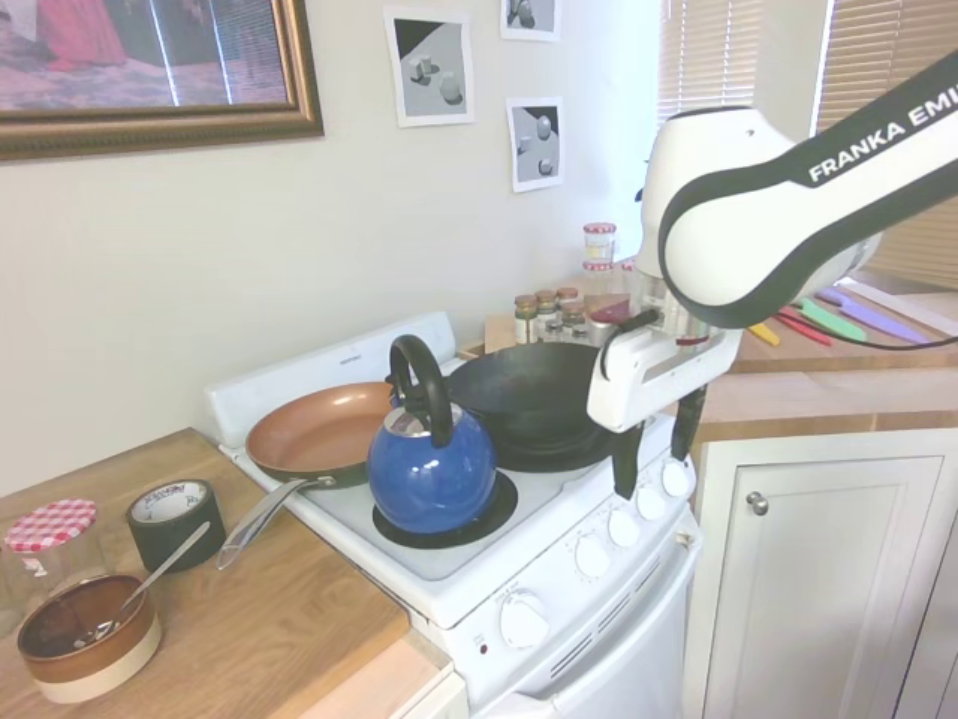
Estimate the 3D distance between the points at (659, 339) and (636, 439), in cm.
10.2
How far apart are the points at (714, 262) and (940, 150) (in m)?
0.12
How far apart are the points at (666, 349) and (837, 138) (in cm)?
22.9
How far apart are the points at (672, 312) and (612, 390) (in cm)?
8.3
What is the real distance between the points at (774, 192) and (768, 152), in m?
0.12
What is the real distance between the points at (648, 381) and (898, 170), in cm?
25.0
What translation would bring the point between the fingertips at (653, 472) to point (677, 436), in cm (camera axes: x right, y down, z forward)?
2.9, -3.6, 1.3
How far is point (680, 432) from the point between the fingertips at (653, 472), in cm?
5.2
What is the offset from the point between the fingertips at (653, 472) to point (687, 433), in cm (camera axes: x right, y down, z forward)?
3.6, -4.0, 0.1
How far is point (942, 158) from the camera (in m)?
0.28
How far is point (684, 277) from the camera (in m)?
0.38
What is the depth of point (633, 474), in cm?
56.1
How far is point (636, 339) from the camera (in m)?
0.49
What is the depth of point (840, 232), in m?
0.32
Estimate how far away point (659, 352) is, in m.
0.50
